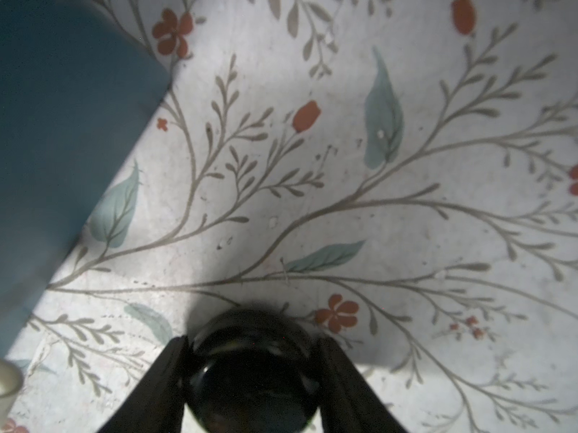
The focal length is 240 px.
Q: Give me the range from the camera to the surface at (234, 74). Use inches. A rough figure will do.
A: 3 in
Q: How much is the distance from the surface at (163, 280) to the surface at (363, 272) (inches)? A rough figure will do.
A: 3 in
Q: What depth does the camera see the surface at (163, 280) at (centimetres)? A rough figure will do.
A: 9 cm
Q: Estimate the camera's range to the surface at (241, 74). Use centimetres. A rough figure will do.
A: 7 cm
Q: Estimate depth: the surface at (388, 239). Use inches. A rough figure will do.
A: 4 in
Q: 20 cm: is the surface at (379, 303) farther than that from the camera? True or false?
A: False
